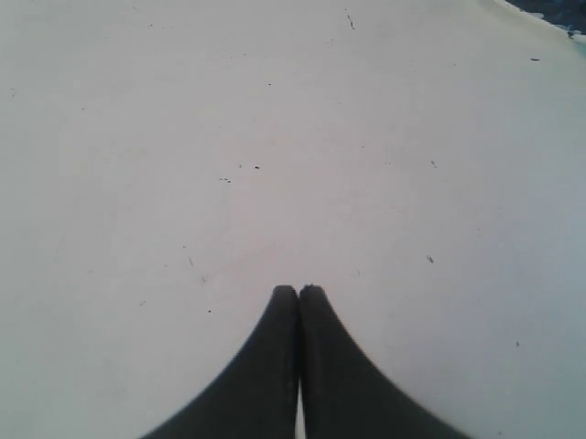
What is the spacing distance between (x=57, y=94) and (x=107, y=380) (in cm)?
29.2

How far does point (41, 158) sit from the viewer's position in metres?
0.360

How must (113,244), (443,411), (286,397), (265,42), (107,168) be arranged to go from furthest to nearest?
(265,42)
(107,168)
(113,244)
(443,411)
(286,397)

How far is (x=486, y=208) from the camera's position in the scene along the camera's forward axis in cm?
27.7

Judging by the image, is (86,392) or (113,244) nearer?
(86,392)

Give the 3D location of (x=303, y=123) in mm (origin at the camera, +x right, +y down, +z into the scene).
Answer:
(9, -60, 351)

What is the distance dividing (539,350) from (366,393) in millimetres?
188

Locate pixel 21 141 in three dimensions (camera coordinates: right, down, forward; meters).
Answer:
(-0.224, -0.048, 0.378)

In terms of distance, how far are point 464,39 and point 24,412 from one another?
1.365 ft

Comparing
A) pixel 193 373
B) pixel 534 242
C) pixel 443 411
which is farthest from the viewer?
pixel 534 242

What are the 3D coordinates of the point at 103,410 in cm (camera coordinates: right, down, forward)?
(-9.3, 10.4, 22.4)

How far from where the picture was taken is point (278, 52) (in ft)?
1.386

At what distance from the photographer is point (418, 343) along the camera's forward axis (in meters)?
0.228

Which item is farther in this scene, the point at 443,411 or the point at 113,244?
the point at 113,244

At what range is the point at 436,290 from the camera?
245mm

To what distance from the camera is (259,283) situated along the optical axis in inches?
10.26

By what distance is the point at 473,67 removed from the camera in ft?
1.224

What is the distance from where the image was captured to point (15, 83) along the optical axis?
0.441 meters

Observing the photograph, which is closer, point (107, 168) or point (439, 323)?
point (439, 323)

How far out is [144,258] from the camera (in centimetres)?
28.2

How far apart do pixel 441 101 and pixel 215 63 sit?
0.208 m

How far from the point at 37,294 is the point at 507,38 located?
1.343 feet

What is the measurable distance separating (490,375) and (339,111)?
215mm
